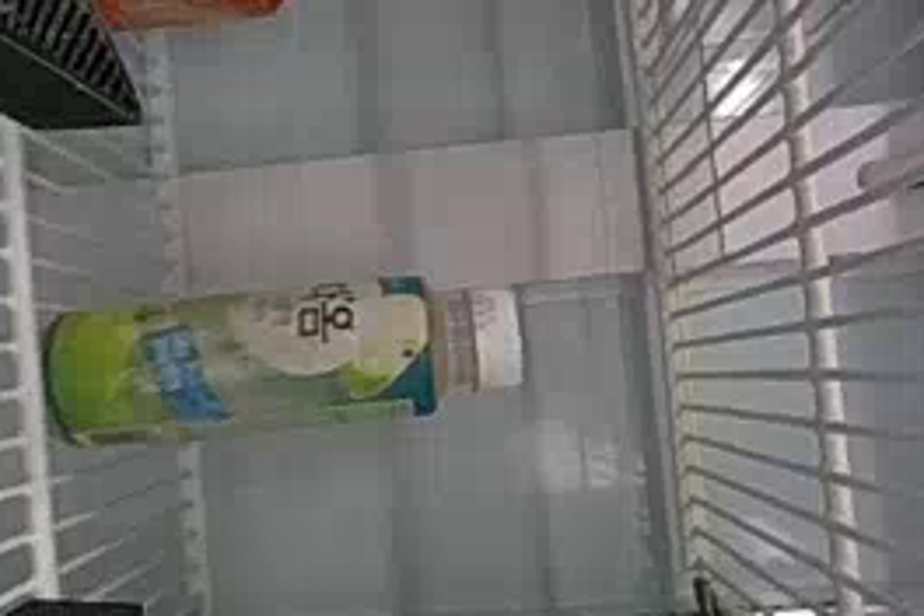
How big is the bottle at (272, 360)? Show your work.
True span: about 17.6 cm
Edges: (46, 384), (520, 335)
Span in pixels = sqrt((520 - 46)^2 + (384 - 335)^2) = 477 px
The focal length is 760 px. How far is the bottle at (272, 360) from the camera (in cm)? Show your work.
Depth = focal length * true span / span in pixels = 760 * 17.6 / 477 = 28.0 cm
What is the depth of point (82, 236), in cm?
43.2
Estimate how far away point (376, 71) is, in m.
0.457
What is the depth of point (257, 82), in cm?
45.9
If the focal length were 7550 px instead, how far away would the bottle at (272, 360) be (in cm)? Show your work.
Depth = focal length * true span / span in pixels = 7550 * 17.6 / 477 = 278.6 cm
